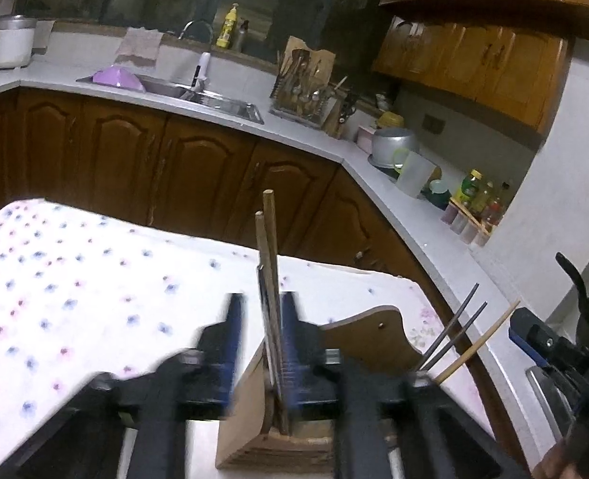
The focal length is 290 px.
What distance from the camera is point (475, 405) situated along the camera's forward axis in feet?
1.244

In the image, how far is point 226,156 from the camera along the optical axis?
1084mm

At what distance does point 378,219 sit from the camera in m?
0.891

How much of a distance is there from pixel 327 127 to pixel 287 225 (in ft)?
1.995

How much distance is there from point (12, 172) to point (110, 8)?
1.115 meters

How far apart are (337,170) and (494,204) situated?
2.252 feet

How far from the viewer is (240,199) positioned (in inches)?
47.33

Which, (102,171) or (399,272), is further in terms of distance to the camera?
(102,171)

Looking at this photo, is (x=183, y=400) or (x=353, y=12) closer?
(x=183, y=400)

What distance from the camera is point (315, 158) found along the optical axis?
1.166 m

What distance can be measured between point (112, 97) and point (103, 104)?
0.185 ft

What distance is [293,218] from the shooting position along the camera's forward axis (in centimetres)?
131.1

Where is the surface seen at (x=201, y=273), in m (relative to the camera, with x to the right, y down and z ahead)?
(-0.126, 0.047, 0.388)

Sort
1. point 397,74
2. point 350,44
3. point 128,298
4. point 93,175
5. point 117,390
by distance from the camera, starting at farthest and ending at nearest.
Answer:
point 350,44, point 397,74, point 93,175, point 128,298, point 117,390

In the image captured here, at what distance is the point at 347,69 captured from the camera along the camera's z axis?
5.204 ft

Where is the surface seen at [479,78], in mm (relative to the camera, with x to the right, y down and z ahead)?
(724, -583, 820)

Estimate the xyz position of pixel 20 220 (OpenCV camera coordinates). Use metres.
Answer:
(-0.395, -0.023, 0.288)

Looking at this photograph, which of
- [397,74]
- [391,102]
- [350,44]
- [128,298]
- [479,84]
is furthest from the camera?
[391,102]

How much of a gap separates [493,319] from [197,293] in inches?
24.97

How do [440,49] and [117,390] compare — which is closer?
[117,390]

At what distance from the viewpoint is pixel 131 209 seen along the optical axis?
1.116m

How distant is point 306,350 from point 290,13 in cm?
184.4

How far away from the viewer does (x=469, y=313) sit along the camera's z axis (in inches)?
20.65
